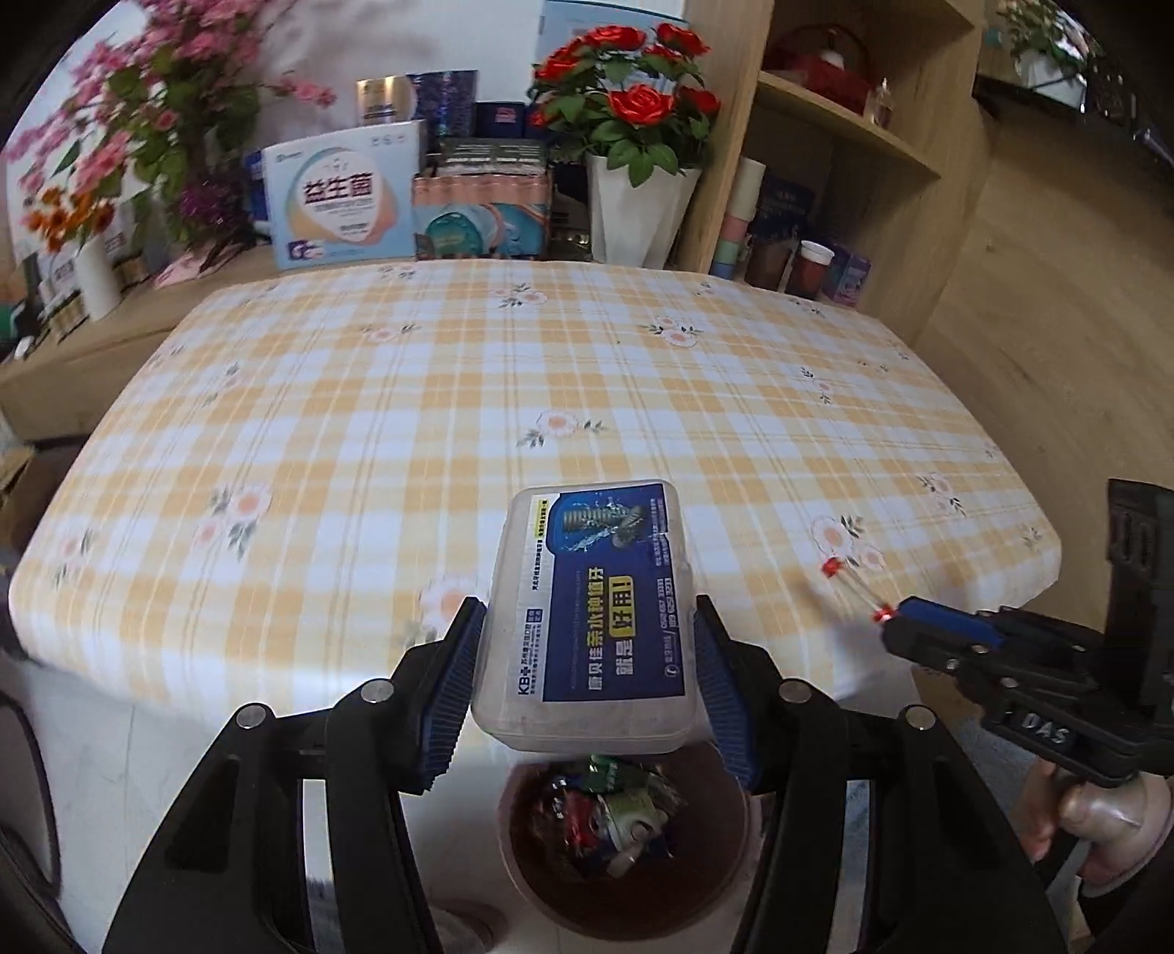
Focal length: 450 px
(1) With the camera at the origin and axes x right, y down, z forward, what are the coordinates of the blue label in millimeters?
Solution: (7, 34, 105)
